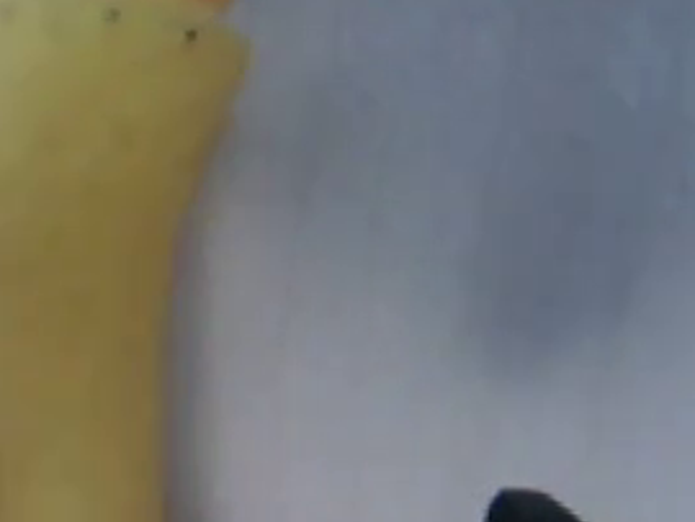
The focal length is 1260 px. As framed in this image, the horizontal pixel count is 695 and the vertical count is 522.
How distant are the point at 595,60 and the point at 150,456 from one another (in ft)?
0.238

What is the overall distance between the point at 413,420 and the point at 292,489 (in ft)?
0.055

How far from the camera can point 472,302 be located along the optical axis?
0.514ft

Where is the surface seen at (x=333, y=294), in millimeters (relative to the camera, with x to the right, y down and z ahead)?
(-2, 4, 154)

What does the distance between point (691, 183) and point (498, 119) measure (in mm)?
24

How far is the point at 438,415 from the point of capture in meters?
0.155

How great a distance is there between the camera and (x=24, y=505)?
0.126m

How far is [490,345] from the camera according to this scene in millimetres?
157

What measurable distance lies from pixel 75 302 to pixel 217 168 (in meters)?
0.032

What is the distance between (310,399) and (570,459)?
1.24 inches

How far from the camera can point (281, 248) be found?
0.504ft

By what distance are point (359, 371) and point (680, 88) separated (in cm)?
5.2

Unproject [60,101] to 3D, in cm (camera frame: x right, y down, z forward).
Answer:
(-2.8, -1.6, 12.3)

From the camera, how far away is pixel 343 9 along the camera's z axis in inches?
6.17

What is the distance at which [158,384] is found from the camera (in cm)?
14.0

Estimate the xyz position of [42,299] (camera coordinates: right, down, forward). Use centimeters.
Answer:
(-3.1, 0.4, 12.6)

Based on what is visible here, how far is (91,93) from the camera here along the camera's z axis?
0.124 metres

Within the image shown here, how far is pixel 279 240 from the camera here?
154 millimetres
